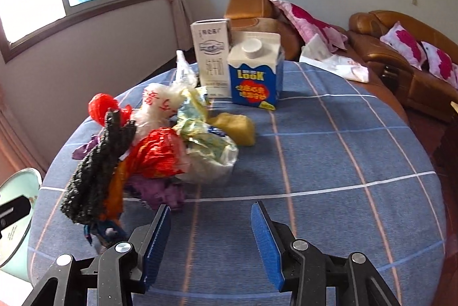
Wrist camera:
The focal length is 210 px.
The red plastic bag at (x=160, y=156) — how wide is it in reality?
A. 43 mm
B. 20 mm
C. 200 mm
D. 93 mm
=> A
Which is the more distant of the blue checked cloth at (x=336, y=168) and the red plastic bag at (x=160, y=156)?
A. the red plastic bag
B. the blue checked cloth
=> B
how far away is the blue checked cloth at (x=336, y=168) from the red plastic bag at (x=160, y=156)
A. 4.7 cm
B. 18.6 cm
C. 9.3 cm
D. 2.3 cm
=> B
